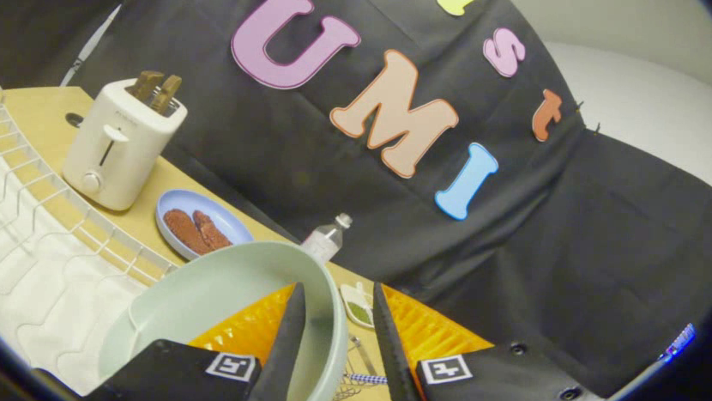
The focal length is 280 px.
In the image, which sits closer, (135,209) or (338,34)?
(135,209)

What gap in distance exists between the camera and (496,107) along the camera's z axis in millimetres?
975

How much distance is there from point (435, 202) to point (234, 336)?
38.03 inches

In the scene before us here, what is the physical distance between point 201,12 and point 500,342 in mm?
1705

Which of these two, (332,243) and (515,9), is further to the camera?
(515,9)

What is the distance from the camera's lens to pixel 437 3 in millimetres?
763

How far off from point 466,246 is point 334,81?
0.872 meters

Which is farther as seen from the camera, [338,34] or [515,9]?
[515,9]

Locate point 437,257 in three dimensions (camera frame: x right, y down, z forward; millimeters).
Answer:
(312, 255, 1038)

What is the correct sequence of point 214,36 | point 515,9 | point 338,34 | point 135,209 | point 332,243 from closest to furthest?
point 135,209 < point 332,243 < point 214,36 < point 338,34 < point 515,9

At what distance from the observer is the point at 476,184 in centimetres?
103.0

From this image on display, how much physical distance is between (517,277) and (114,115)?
138.7 cm

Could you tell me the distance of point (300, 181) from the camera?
0.832 meters

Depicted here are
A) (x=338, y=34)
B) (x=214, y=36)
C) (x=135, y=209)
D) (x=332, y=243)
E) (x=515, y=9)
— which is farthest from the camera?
(x=515, y=9)

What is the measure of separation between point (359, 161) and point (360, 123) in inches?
5.40

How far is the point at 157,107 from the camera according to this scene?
0.348 m

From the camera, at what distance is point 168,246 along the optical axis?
14.77 inches

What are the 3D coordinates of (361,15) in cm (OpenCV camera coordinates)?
(2.1, -67.1, 70.9)

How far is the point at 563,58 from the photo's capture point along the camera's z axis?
1694mm

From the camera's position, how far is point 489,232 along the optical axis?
1.110 m

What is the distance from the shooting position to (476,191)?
41.02 inches

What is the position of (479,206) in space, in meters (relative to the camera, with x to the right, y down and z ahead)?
(0.502, 0.036, 1.065)

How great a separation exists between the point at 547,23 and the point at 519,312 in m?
2.801
